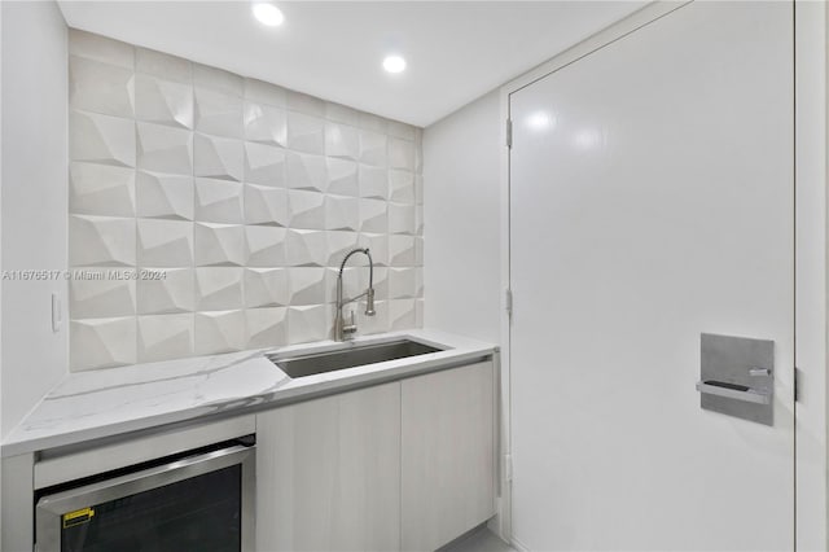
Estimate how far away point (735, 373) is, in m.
1.00
